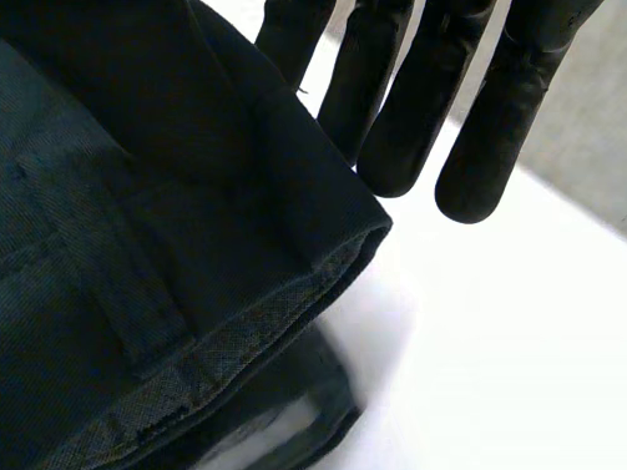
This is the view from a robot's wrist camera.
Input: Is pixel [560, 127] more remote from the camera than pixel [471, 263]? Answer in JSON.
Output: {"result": true}
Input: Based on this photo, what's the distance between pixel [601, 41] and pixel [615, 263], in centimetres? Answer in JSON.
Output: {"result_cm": 22.3}
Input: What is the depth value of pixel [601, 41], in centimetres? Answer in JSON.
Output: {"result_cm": 47.9}
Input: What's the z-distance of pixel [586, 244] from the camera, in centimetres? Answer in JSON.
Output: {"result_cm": 49.0}
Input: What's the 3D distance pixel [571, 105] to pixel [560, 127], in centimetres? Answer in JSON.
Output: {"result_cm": 2.6}
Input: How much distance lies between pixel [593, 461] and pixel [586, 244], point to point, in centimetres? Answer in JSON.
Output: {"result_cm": 23.2}
